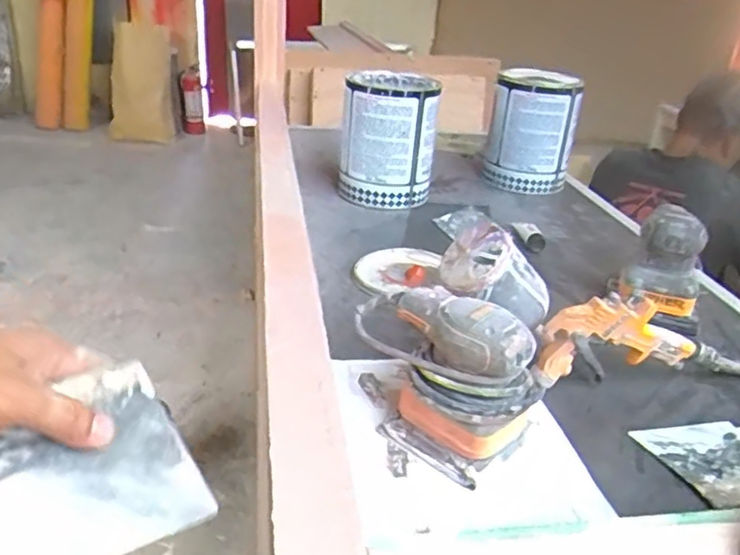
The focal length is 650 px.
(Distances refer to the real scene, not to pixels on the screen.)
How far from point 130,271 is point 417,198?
1.49 metres

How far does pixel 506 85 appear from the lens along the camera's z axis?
111.1 centimetres

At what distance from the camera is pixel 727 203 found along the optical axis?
136.9cm

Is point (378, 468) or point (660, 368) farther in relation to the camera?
point (660, 368)

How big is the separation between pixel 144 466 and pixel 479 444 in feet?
0.92

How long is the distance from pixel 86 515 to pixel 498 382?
12.48 inches

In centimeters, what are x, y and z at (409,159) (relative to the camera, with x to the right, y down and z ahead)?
(6.3, -18.8, 104.3)

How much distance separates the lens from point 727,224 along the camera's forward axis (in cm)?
140.7

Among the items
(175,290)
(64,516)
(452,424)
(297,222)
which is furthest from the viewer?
(175,290)

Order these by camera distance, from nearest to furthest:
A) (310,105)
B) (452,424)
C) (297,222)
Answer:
(452,424)
(297,222)
(310,105)

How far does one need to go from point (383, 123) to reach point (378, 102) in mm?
33

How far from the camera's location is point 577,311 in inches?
24.43

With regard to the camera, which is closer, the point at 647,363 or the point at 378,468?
the point at 378,468

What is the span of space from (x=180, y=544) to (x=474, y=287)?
3.639 feet

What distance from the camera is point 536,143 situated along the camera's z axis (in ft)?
3.79

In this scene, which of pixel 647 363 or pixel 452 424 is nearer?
pixel 452 424

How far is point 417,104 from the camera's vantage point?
1023mm

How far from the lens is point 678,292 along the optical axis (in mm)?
765

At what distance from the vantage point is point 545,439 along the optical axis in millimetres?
596

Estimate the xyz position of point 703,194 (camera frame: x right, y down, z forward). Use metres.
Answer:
(0.702, -0.176, 1.378)

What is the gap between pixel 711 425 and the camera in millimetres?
625

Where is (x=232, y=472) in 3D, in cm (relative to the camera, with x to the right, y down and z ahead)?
(-34.6, 49.3, 165.3)

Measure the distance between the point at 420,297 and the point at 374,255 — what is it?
343mm
